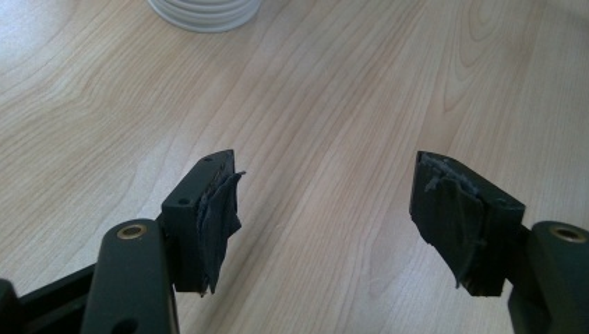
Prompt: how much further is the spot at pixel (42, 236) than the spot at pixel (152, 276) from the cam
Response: About 73 mm

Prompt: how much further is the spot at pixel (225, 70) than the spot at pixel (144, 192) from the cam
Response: About 31 mm

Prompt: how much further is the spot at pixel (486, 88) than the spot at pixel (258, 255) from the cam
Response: About 69 mm

